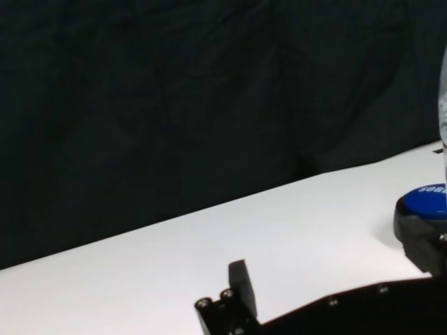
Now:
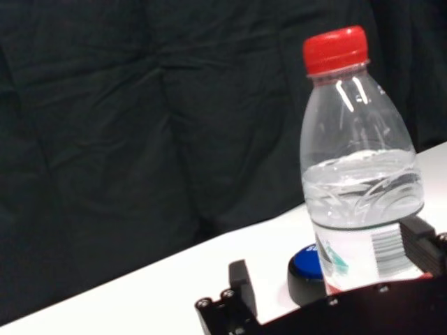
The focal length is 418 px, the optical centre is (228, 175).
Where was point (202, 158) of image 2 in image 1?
[307, 95]
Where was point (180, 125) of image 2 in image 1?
[287, 59]
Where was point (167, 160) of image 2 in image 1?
[271, 95]
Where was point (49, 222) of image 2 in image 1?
[161, 148]
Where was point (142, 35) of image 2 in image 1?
out of view
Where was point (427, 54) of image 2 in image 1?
out of view
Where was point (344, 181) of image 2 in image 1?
out of view
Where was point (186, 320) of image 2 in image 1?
[285, 247]
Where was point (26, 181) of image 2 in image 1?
[142, 107]
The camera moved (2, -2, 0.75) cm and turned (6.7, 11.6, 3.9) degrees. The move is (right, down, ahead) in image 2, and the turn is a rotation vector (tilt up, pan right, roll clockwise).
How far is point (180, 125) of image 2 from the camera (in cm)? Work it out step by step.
Match in image 1: (287, 59)
Lens distortion: small
Without the rotation = (287, 59) rotated by (-6.7, -11.6, -3.9) degrees = (195, 110)
Disparity in x = 195 − 180 = 15 px
Pixels from centre = 195 − 228 = -33 px
Depth = (focal length × move right − pixels from centre × move ahead) / disparity = (418 × 2 − (-33) × 0.75) / 15 = (836 − (-24.75)) / 15 = 860.75 / 15 = 57.4 cm
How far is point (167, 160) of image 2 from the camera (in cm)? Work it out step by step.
Match in image 1: (271, 95)
Lens distortion: small
Without the rotation = (271, 95) rotated by (-6.7, -11.6, -3.9) degrees = (182, 145)
Disparity in x = 182 − 167 = 15 px
Pixels from centre = 182 − 228 = -46 px
Depth = (focal length × move right − pixels from centre × move ahead) / disparity = (418 × 2 − (-46) × 0.75) / 15 = (836 − (-34.5)) / 15 = 870.5 / 15 = 58.0 cm
